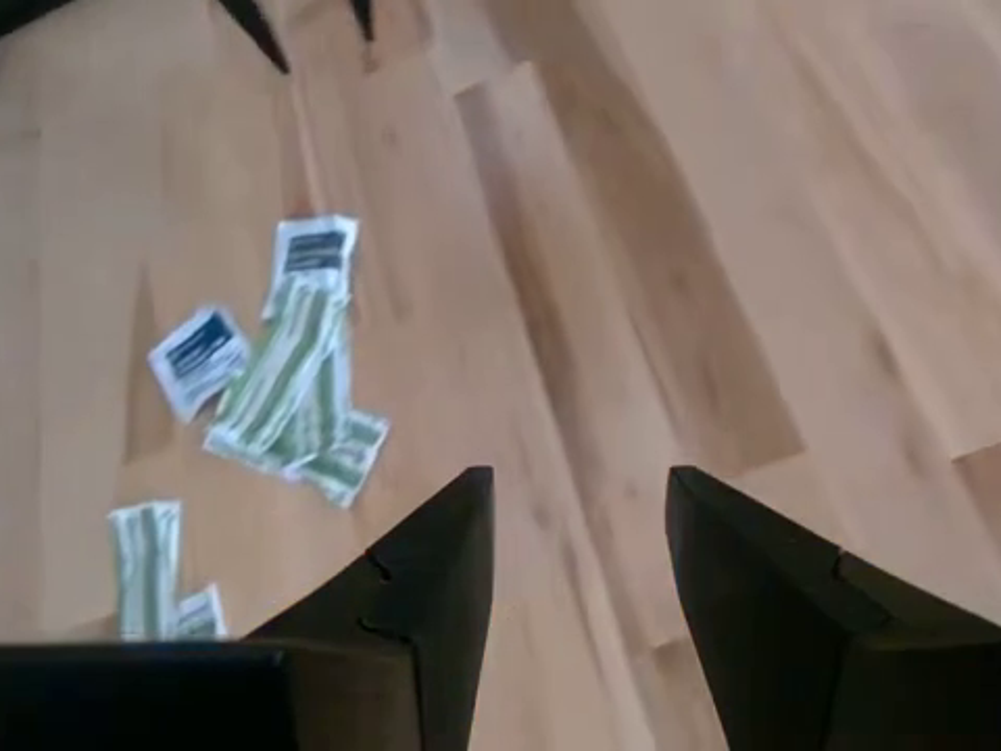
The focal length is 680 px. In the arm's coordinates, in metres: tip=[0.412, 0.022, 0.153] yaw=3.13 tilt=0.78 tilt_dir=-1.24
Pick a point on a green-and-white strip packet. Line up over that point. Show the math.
Green-and-white strip packet: pixel (144, 524)
Going straight down, the gripper lands at: (685, 573)
Error right in the picture: about -0.249 m
Error up in the picture: about 0.026 m
Picture right, in the arm's axes = (cos(yaw), sin(yaw)) = (cos(3.13), sin(3.13)) = (-1.000, 0.012)
Picture up, in the arm's axes = (-sin(yaw), cos(yaw)) = (-0.012, -1.000)
Move = error right * picture right + error up * picture up = -0.249 * (-1.000, 0.012) + 0.026 * (-0.012, -1.000) = (0.249, -0.029) m
Target = tip + move = (0.412, 0.022) + (0.249, -0.029) = (0.661, -0.007) m
Distance to move = sqrt(0.249^2 + (-0.029)^2) = 0.251 m
Lined up already (within 0.02 m)? 0.251 >= 0.02, so no
